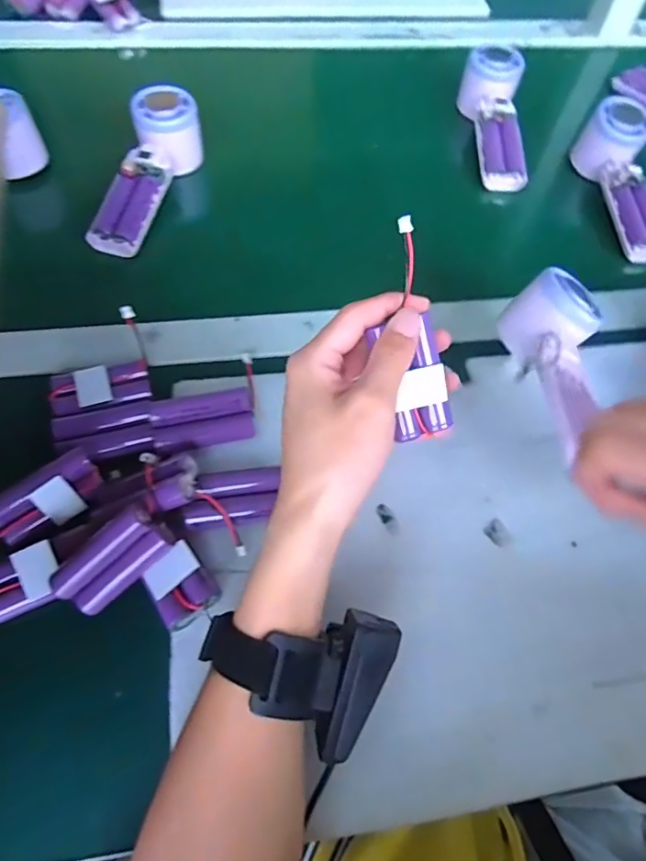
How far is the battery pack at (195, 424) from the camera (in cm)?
36.4
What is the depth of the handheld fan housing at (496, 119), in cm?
55.3
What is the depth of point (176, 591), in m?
0.30
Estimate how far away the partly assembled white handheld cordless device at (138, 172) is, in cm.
48.3
